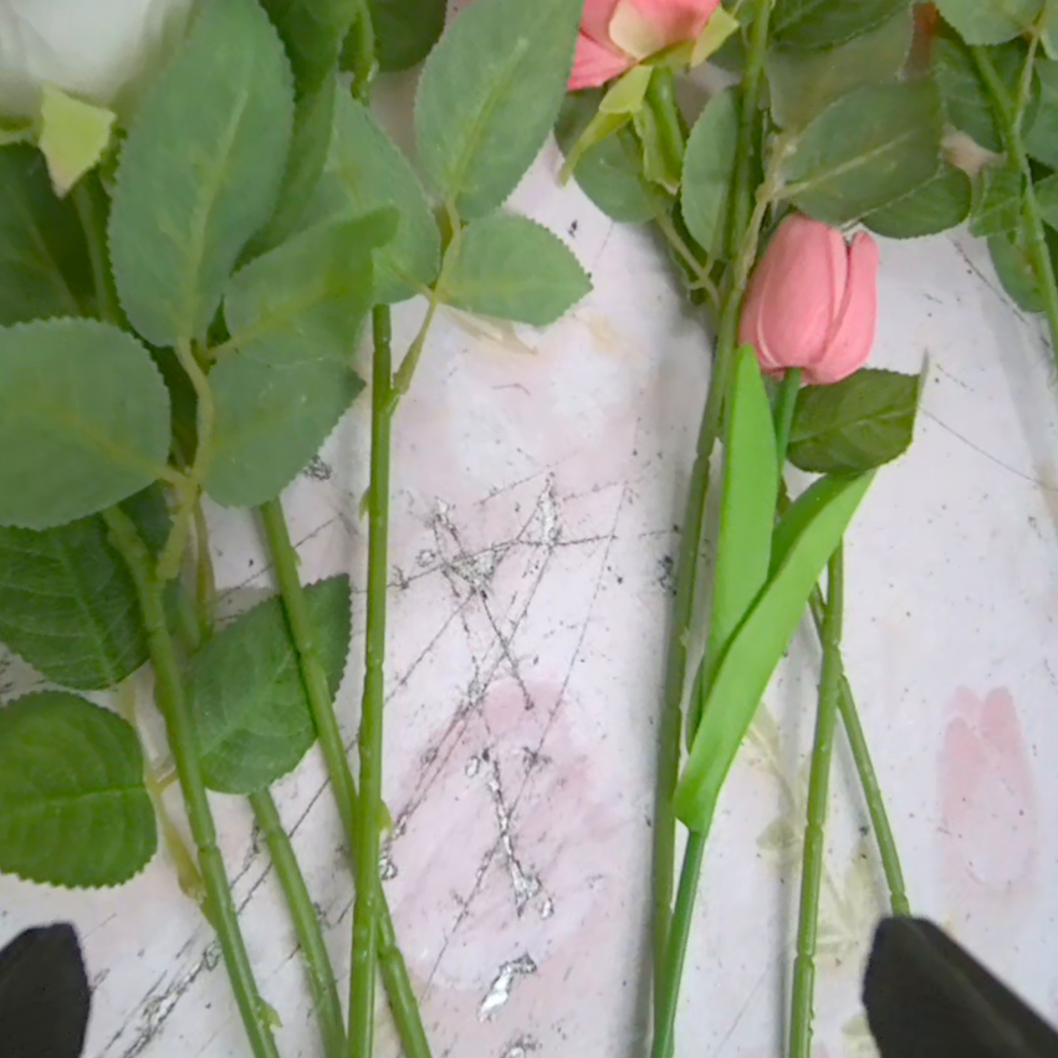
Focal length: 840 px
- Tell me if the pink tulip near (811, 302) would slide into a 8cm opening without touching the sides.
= yes
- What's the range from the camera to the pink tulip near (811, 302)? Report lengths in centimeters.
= 22.7
